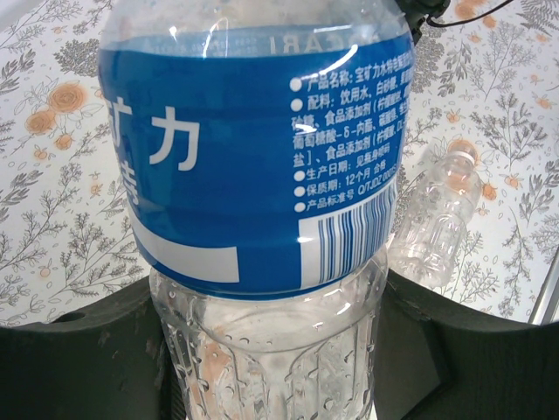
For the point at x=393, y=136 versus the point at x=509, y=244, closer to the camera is the point at x=393, y=136.
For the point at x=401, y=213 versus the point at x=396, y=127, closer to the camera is the point at x=396, y=127.
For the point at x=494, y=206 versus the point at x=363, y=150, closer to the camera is the point at x=363, y=150.
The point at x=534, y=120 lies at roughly 45 centimetres from the camera.
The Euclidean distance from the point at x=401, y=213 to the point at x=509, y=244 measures 13 centimetres.
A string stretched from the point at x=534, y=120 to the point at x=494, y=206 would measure 15 centimetres.
